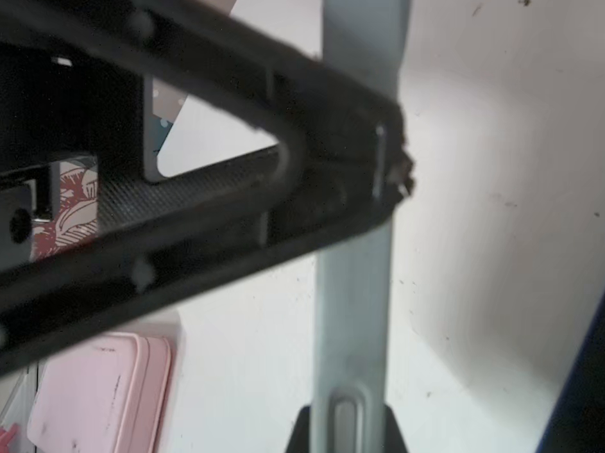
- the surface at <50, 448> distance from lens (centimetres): 37.7
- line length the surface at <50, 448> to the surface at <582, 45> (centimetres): 43.8
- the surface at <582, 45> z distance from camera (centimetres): 15.1
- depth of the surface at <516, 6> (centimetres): 17.7
